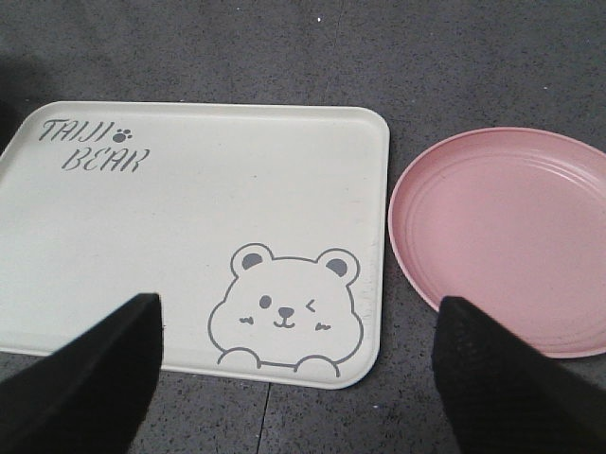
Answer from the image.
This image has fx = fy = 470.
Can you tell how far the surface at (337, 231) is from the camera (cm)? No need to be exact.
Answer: 39 centimetres.
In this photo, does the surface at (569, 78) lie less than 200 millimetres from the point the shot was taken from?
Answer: Nope.
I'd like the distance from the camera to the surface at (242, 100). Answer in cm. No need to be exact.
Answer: 51 centimetres.
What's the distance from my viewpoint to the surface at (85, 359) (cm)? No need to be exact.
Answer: 8 centimetres.
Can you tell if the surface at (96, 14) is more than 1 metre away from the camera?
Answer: Nope.
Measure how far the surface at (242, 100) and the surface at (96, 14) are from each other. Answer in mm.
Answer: 293 millimetres.
